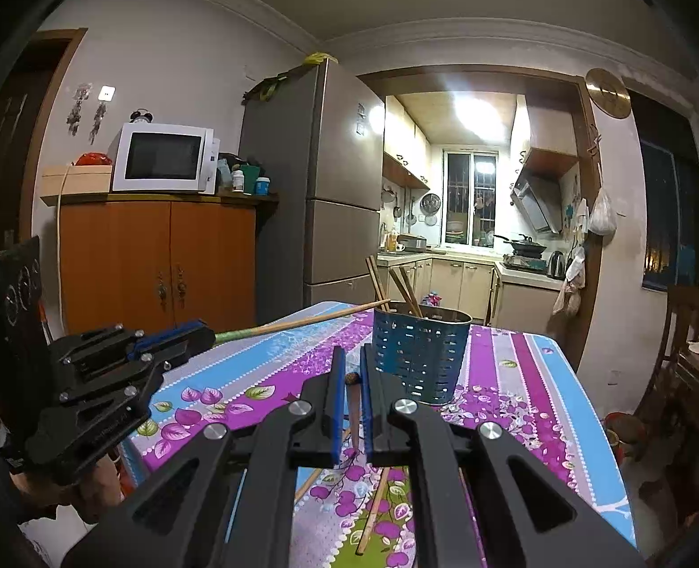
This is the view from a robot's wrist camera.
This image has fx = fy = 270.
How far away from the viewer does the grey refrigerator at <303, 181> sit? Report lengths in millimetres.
Around 1071mm.
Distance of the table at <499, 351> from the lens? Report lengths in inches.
22.6in.
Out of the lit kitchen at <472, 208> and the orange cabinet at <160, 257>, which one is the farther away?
The lit kitchen is deeper.
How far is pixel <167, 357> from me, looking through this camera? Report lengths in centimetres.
Looks like 12.7cm.
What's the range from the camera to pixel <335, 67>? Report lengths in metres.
Pixel <335, 67> sits about 0.965m away.
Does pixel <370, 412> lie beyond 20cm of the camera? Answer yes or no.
no
